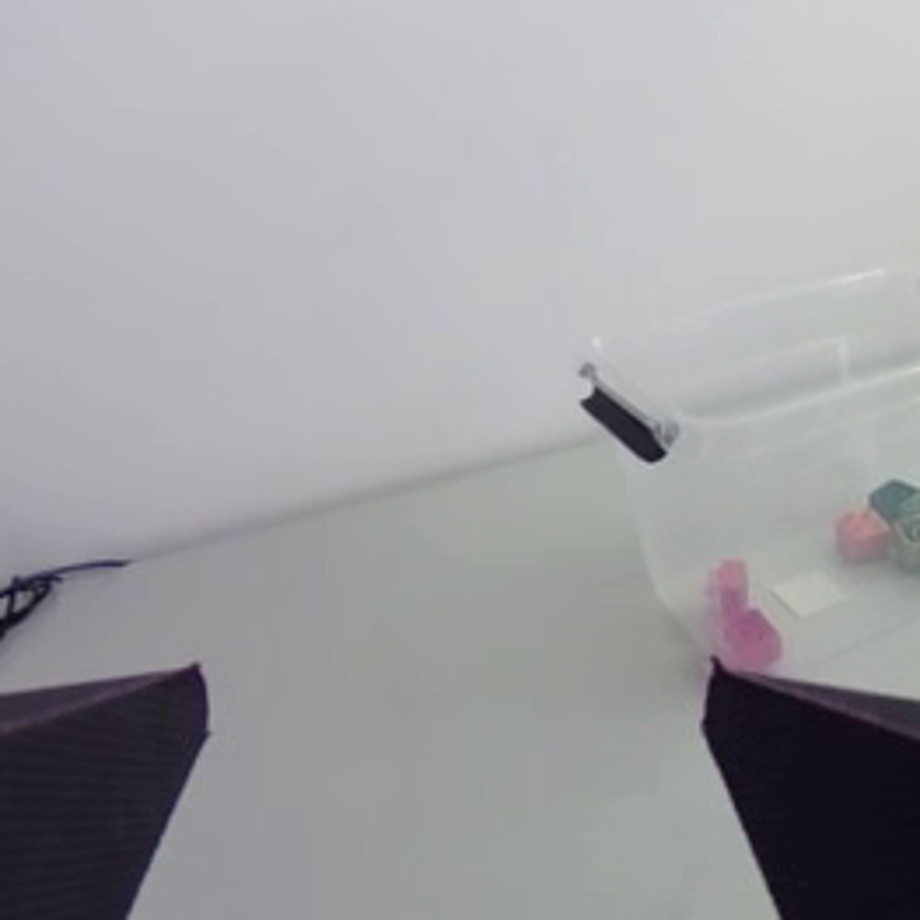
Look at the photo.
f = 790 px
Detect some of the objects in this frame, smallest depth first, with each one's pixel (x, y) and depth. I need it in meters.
1. pink cube: [862, 536]; 0.390 m
2. pink cube: [729, 582]; 0.390 m
3. pink cube: [746, 641]; 0.425 m

